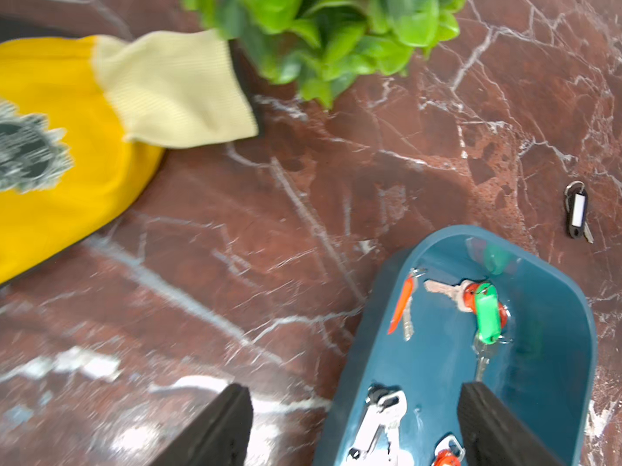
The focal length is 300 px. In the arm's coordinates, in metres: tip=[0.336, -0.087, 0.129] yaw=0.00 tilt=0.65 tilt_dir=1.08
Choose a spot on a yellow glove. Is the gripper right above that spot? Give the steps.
Yellow glove: pixel (26, 152)
Where the gripper would land: (298, 324)
Offset right in the picture ≈ -0.143 m
Offset up in the picture ≈ 0.094 m
Picture right, in the arm's axes = (cos(yaw), sin(yaw)) = (cos(0.00), sin(0.00)) = (1.000, 0.000)
Picture up, in the arm's axes = (-sin(yaw), cos(yaw)) = (0.000, 1.000)
Move = offset right × picture right + offset up × picture up = -0.143 × (1.000, 0.000) + 0.094 × (0.000, 1.000) = (-0.143, 0.094) m
New position = tip + move = (0.336, -0.087) + (-0.143, 0.094) = (0.193, 0.007) m
Length of the move = √((-0.143)² + 0.094²) = 0.171 m
Lined up (within 0.02 m)? 0.171 ≥ 0.02, so no
